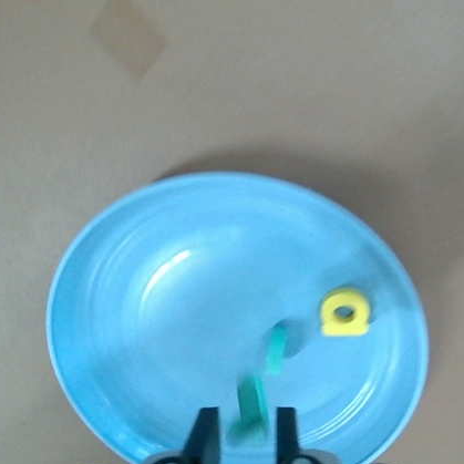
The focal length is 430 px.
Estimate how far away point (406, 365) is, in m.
0.22
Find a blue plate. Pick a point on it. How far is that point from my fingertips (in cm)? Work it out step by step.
Where the fingertips would meet: at (247, 432), depth ≈ 16.4 cm
Blue plate: at (172, 292), depth ≈ 23.3 cm
Ahead = object depth - fingertip depth = 23.3 - 16.4 = 6.9 cm
Right of the fingertips ≈ -4.5 cm
Down from the fingertips ≈ -5.0 cm
Distance = √(ahead² + right² + down²) = √(6.9² + (-4.5)² + (-5.0)²) = 9.6 cm
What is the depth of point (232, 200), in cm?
20.4
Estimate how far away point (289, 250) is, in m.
0.22
